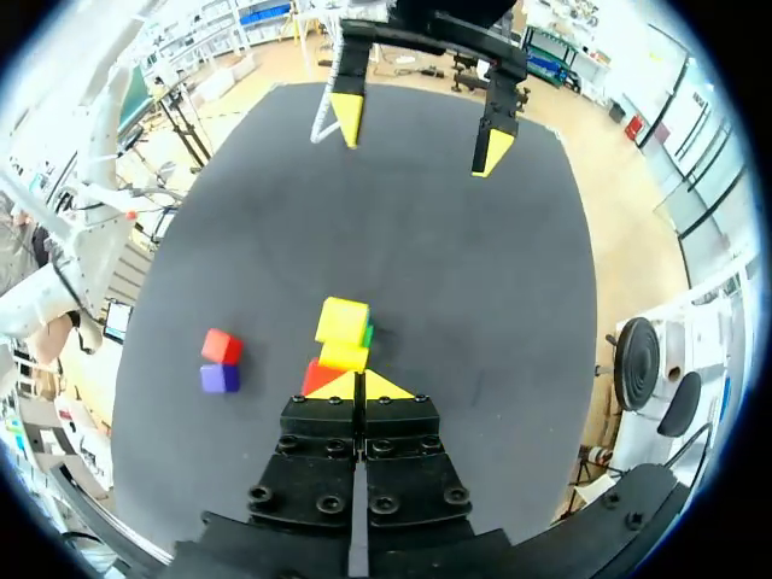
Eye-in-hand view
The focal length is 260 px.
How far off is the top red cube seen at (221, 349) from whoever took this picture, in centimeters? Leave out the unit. 22.8
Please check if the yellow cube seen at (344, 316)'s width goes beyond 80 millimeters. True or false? False
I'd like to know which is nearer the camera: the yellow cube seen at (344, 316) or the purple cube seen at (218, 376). yellow cube
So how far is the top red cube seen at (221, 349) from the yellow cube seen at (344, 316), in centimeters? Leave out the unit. 15.3
